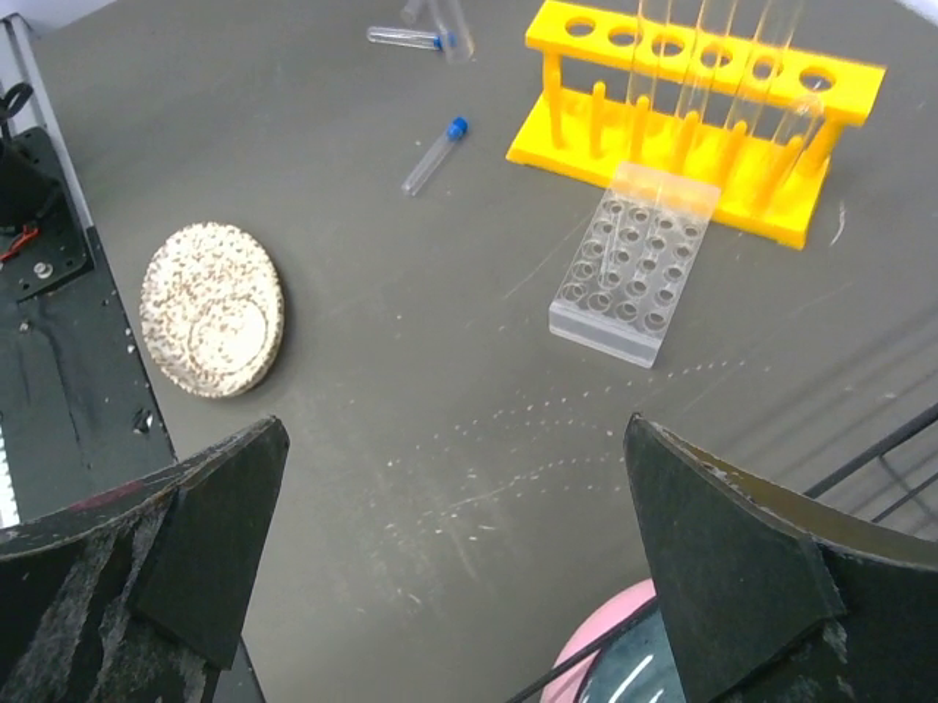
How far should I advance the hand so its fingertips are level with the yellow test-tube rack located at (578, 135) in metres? Around 0.352 m
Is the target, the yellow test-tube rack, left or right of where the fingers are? Right
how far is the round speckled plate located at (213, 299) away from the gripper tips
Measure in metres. Around 0.376 m
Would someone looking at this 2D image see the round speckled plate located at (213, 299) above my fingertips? Yes
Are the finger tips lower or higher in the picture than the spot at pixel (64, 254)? Lower
